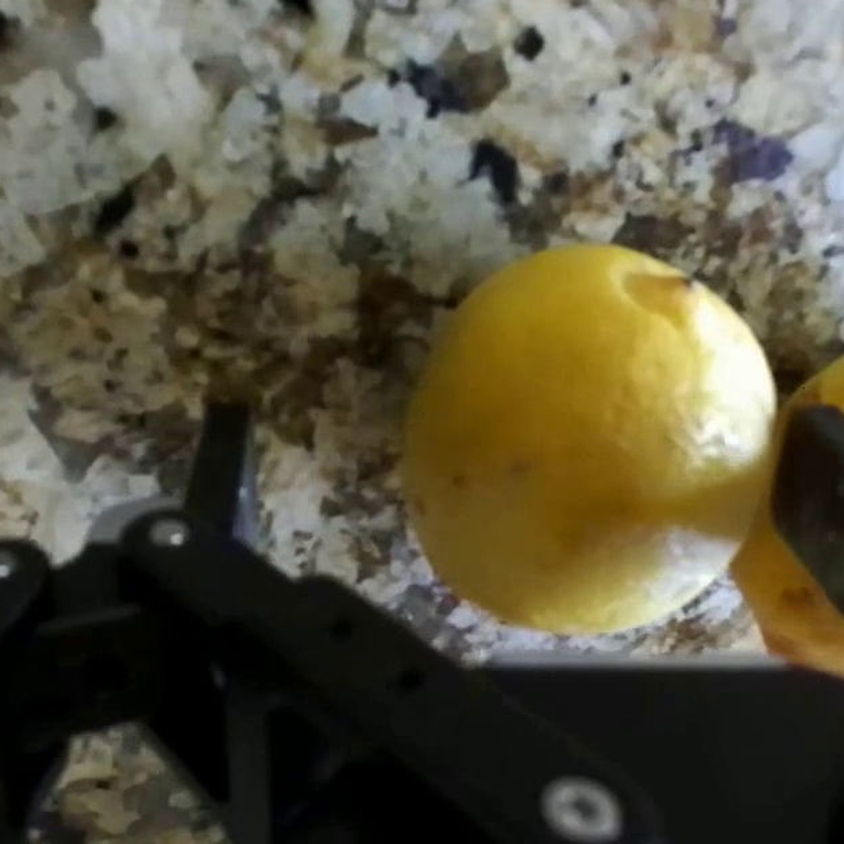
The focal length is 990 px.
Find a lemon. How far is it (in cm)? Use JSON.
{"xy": [590, 413], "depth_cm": 13.6}
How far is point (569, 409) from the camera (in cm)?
13.7
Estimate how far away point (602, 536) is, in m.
0.139
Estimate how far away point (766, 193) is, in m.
0.180
